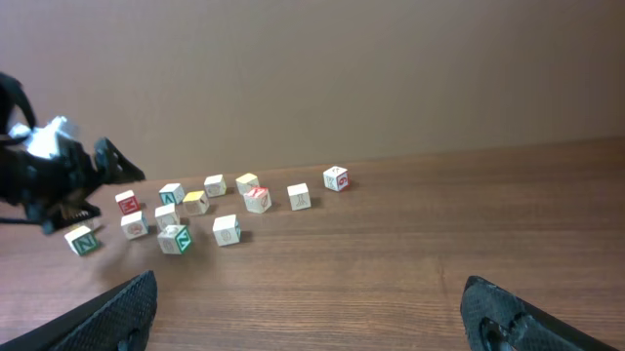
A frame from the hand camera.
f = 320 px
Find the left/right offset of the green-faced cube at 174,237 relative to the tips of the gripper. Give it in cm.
Just about 18.4 cm to the left.
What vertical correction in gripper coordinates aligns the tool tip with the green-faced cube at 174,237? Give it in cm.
It's 18.2 cm down in the gripper's frame.
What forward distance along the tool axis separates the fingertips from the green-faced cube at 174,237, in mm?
Around 279 mm to go.
